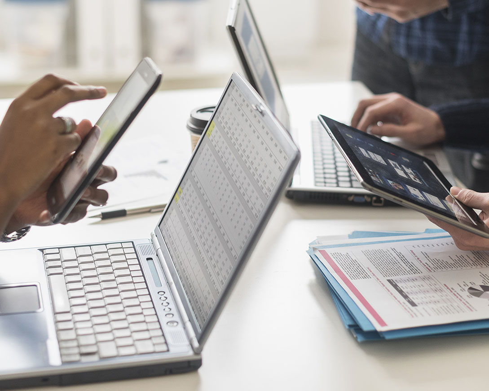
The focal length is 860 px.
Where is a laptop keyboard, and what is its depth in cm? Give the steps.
Location: (102, 303)
Opposite edges: (67, 247), (133, 353)
Span in pixels = sqrt((133 - 67)**2 + (353 - 247)**2) = 125 px
Real span ~ 14.5 cm
Distance from the camera = focal length * real span / span in pixels = 860 * 14.5 / 125 = 99.8 cm
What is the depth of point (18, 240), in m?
1.18
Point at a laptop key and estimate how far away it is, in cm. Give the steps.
Location: (59, 293)
Opposite edges: (55, 275), (62, 312)
Span in pixels = sqrt((62 - 55)**2 + (312 - 275)**2) = 38 px
Real span ~ 4.4 cm
Distance from the camera = focal length * real span / span in pixels = 860 * 4.4 / 38 = 99.6 cm
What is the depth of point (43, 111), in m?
1.05
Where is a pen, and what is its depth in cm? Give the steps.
Location: (129, 211)
Opposite edges: (88, 216), (165, 205)
Span in pixels = sqrt((165 - 88)**2 + (216 - 205)**2) = 78 px
Real span ~ 11.5 cm
Distance from the camera = focal length * real span / span in pixels = 860 * 11.5 / 78 = 126.8 cm
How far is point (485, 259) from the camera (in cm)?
113.6
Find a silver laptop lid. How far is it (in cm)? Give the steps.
Location: (225, 202)
Opposite edges: (197, 348), (258, 96)
Span in pixels = sqrt((258 - 197)**2 + (348 - 96)**2) = 259 px
Real span ~ 29.7 cm
Distance from the camera = focal length * real span / span in pixels = 860 * 29.7 / 259 = 98.6 cm
